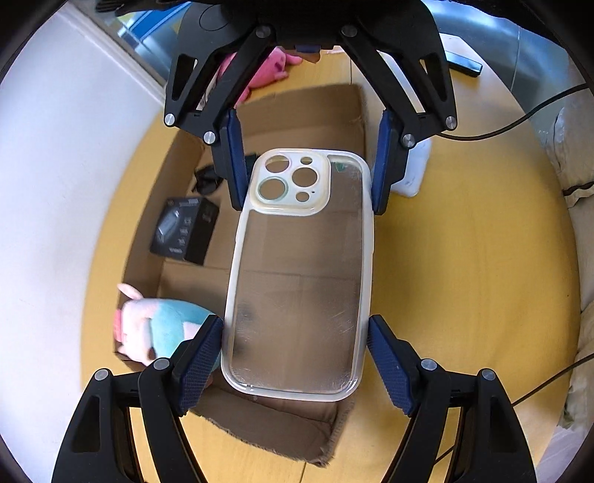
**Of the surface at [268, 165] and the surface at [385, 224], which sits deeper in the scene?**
surface at [385, 224]

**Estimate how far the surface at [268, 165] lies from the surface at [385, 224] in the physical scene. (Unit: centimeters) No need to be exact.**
18

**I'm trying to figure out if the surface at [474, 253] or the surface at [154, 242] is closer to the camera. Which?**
surface at [474, 253]

